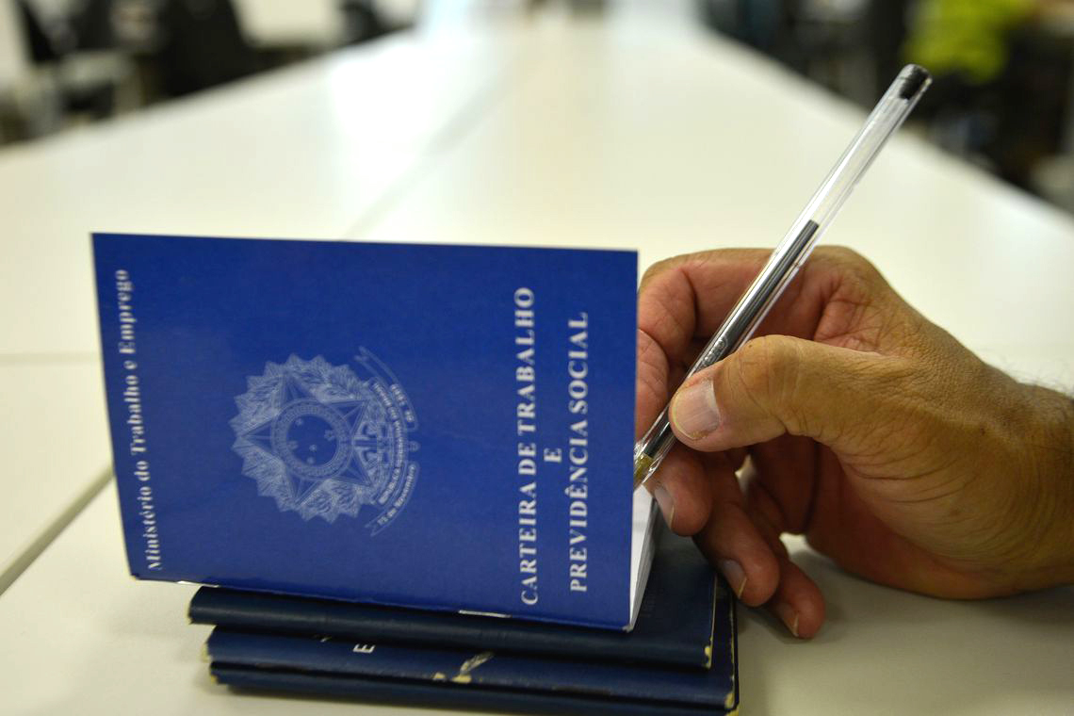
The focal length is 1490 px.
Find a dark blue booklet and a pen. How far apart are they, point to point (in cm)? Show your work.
Dark blue booklet: at (377, 423), depth ≈ 35.0 cm
Pen: at (791, 248), depth ≈ 39.9 cm
Gap across the image ≈ 11.4 cm
Depth gap = 39.9 − 35.0 = 4.9 cm
Straight-line distance = √(gap across the image² + depth gap²) = √(11.4² + 4.9²) = 12.4 cm
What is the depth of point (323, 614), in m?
0.367
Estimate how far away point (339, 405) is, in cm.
35.0
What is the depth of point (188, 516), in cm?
36.7
